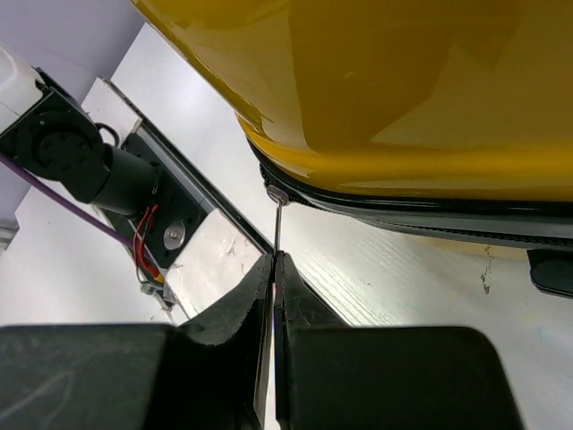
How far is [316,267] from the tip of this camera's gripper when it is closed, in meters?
0.108

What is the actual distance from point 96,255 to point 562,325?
0.461 m

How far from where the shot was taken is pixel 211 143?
35.8 cm

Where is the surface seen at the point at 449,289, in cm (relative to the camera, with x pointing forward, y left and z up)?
(20.0, -9.6, -4.3)

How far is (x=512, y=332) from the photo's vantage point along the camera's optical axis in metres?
0.177

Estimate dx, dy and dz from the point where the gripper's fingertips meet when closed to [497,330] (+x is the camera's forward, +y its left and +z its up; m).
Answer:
(0.032, -0.118, -0.041)

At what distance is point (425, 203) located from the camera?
87mm

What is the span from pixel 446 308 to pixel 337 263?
75mm

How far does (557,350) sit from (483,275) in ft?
0.154

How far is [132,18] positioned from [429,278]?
22.91 inches

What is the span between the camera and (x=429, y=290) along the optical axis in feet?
0.674

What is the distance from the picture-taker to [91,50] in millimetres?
537

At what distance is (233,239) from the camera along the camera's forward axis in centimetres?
30.3

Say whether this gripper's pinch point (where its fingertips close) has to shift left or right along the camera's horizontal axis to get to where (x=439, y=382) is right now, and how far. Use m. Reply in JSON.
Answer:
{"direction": "right", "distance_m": 0.018}

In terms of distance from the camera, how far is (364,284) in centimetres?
22.8

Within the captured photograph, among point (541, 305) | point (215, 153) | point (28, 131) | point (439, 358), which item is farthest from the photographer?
point (215, 153)

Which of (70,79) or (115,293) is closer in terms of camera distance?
(115,293)

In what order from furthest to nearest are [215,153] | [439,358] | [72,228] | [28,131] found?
[72,228], [215,153], [28,131], [439,358]

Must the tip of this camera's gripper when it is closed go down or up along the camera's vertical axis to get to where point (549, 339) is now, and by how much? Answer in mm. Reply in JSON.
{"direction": "down", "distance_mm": 42}

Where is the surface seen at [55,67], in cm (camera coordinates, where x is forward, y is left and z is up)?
(52.3, 34.5, 22.5)

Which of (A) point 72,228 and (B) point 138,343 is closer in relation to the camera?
(B) point 138,343

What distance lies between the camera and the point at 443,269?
20.4 centimetres

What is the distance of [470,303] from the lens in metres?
0.192

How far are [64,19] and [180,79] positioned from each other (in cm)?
23.3

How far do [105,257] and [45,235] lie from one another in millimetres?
185

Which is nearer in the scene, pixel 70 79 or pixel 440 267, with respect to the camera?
pixel 440 267

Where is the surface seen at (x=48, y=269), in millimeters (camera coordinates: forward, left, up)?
(499, 339, -77)
